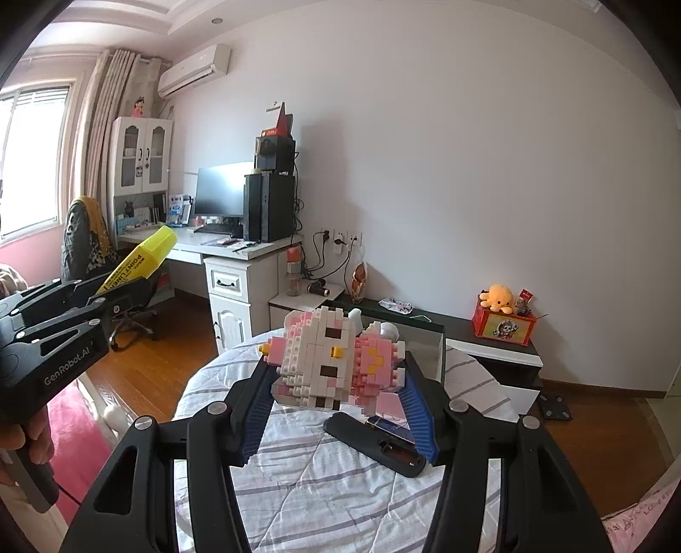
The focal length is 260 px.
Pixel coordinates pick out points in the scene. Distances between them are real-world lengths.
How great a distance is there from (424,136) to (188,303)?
2.232 metres

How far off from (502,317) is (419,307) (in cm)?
49.5

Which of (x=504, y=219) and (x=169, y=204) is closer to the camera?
(x=504, y=219)

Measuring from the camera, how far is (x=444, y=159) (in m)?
1.160

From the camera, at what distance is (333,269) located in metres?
1.550

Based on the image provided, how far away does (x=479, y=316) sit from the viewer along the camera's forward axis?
119.5 centimetres

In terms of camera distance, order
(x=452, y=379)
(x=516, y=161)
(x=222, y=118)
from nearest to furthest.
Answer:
1. (x=452, y=379)
2. (x=516, y=161)
3. (x=222, y=118)

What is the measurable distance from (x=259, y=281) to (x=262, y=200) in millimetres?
409

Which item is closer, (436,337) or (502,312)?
(436,337)

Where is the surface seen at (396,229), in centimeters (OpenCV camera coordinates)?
(33.0, -33.6, 136.7)

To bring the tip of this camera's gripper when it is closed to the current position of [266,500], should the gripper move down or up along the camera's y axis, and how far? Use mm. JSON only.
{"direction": "down", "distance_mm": 189}

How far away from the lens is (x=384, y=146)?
1.247 metres

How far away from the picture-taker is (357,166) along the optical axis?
1331 mm

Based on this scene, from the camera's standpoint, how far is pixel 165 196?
1.897m

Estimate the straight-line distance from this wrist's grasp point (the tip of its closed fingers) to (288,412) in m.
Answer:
0.264

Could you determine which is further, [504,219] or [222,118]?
[222,118]

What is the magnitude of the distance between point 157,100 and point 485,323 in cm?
322.9

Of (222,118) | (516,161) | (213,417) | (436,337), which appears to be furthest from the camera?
(222,118)

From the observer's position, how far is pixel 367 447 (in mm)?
286

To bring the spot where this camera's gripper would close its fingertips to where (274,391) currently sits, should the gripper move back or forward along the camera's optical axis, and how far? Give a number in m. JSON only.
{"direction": "back", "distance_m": 0.038}

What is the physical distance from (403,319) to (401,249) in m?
0.918

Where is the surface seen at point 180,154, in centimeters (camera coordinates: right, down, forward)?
(-132.1, -117.6, 174.1)

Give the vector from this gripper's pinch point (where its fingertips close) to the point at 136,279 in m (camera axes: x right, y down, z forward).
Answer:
(-0.138, -0.045, 0.014)

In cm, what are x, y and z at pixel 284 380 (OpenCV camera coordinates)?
(-1.8, 3.3, 9.2)

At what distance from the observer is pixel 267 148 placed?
118.4 centimetres

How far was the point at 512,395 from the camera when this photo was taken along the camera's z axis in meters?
1.007

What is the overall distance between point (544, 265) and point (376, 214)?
1012mm
